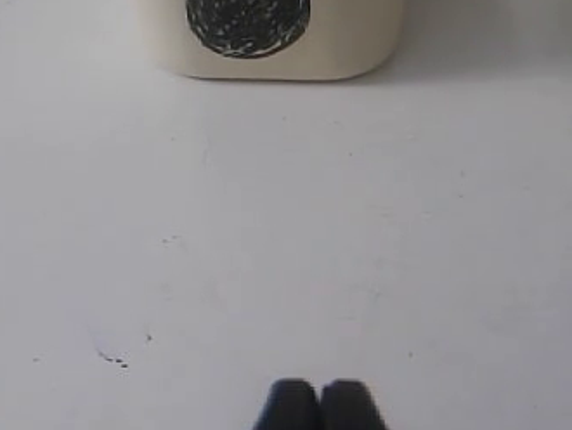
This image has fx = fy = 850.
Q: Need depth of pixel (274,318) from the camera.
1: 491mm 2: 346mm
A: 2
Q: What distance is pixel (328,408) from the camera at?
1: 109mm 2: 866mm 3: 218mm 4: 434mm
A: 1
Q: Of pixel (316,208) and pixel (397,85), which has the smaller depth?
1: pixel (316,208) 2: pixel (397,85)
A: 1
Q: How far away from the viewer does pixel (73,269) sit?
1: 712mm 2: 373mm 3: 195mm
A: 2
